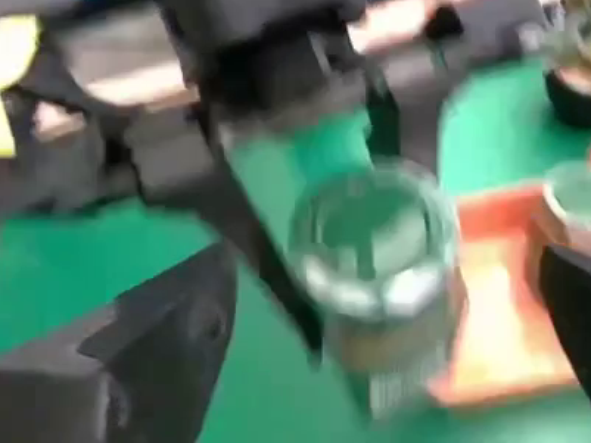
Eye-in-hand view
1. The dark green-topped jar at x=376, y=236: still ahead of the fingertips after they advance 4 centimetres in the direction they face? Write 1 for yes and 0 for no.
0
